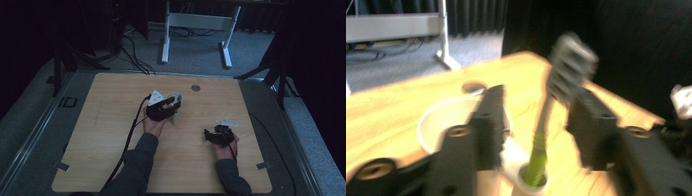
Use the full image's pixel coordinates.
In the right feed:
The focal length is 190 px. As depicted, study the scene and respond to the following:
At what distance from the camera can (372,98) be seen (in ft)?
0.993

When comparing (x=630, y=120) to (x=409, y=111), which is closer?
(x=409, y=111)

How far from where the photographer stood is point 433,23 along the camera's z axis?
1.492 meters

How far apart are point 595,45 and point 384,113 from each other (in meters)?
1.189

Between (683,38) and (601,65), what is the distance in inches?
16.12

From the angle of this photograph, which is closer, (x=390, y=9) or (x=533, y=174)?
(x=533, y=174)

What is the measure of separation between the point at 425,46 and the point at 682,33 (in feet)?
6.694

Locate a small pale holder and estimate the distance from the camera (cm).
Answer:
(529,190), 12.0 cm

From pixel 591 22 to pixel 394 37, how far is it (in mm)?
1381

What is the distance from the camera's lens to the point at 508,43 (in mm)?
1480

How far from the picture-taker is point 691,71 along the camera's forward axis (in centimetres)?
91.5

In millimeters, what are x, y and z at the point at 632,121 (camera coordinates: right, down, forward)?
(223, 45, 370)

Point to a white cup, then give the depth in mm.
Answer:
[440,121], 173 mm

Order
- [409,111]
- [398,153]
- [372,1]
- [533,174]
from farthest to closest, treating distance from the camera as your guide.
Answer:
1. [372,1]
2. [409,111]
3. [398,153]
4. [533,174]

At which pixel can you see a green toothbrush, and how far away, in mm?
[538,155], 116 mm

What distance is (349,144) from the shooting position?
9.11 inches

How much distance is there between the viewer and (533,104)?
0.360 m

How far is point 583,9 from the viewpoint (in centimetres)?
117.4

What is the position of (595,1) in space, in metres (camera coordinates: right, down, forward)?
(0.453, -0.570, 1.115)

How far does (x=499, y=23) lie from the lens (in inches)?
102.06
